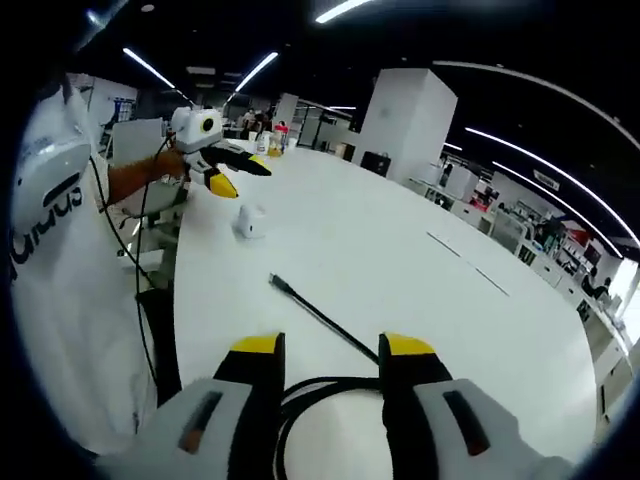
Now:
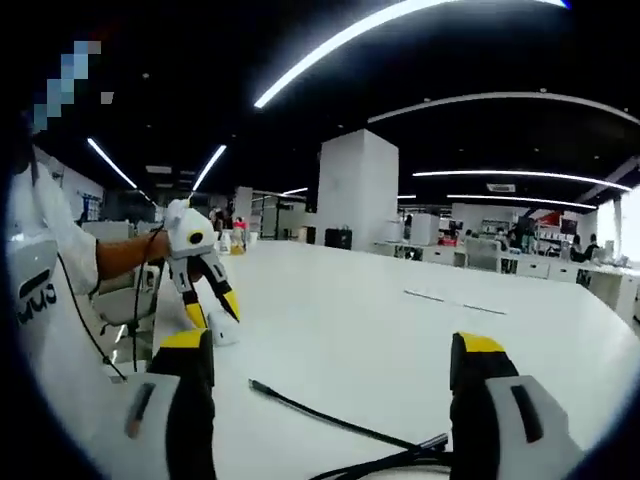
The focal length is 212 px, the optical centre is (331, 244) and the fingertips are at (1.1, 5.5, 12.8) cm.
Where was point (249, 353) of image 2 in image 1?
[273, 248]
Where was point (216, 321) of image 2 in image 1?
[247, 215]
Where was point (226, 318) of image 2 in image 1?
[258, 213]
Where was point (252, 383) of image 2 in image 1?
[273, 278]
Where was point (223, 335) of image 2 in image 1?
[252, 228]
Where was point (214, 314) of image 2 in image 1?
[247, 208]
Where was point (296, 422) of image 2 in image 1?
[306, 322]
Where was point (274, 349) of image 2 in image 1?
[297, 250]
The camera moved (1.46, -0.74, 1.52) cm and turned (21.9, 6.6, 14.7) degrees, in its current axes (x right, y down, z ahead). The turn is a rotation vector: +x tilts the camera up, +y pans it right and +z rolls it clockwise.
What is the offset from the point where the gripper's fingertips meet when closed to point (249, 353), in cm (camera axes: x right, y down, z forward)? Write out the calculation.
Same point in image 1: (273, 248)
Lens distortion: too large to triangulate
Depth ≈ 23.7 cm
Right of the camera ≈ -10.8 cm
Down from the camera ≈ 14.5 cm
From the fingertips = (right, down, depth) − fingertips = (-10.8, 14.5, 23.7) − (1.1, 5.5, 12.8) = (-11.9, 9.0, 10.9) cm
If I closed now, would that point be between the fingertips? no
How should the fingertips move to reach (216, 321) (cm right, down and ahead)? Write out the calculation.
Same point in image 1: (247, 215)
Lens distortion: too large to triangulate
Depth ≈ 24.1 cm
Right of the camera ≈ -15.5 cm
Down from the camera ≈ 10.5 cm
From the fingertips = (right, down, depth) − fingertips = (-15.5, 10.5, 24.1) − (1.1, 5.5, 12.8) = (-16.6, 5.0, 11.3) cm
If I closed now, would that point be between the fingertips? no
